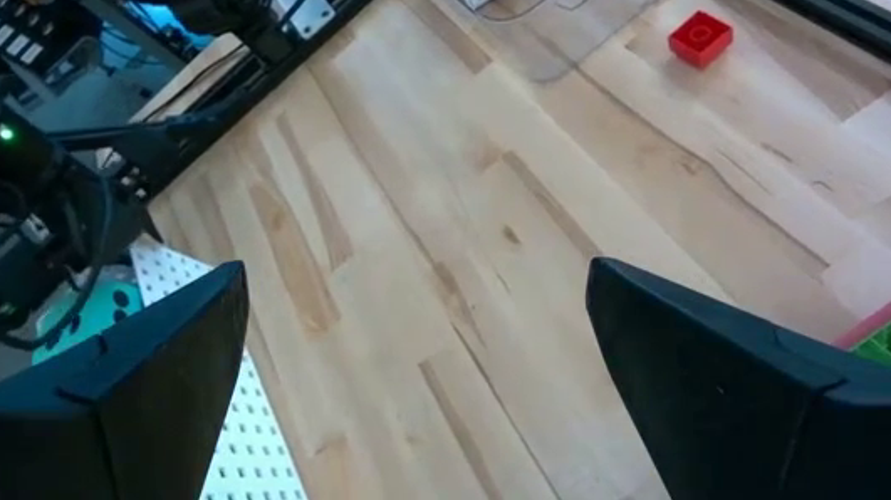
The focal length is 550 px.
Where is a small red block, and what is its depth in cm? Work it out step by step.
Pixel: (703, 36)
Opposite edges: (684, 21), (719, 56)
Span in the image = sqrt((719 - 684)**2 + (56 - 21)**2) = 49 px
Actual span ~ 3.8 cm
Distance = focal length * actual span / span in the image = 550 * 3.8 / 49 = 42.7 cm
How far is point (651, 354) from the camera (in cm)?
8.6
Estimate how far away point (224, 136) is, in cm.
72.4
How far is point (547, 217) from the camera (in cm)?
45.3
